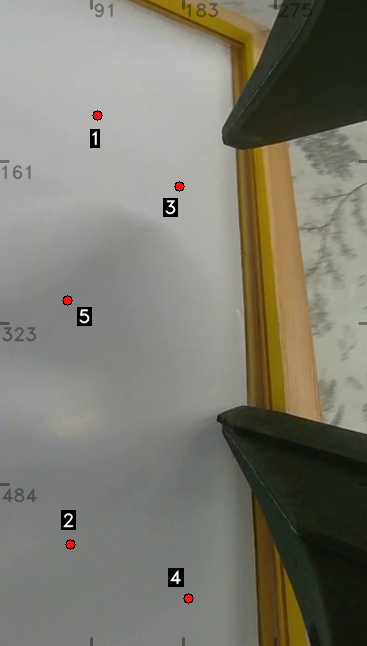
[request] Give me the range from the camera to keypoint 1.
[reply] 187 mm.
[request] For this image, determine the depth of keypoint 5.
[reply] 153 mm or so.
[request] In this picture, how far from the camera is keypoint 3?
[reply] Somewhere near 192 mm.
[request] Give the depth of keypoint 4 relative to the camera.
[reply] Its depth is about 139 mm.
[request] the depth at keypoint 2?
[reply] 129 mm, roughly.
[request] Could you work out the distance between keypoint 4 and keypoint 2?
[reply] approx 38 mm
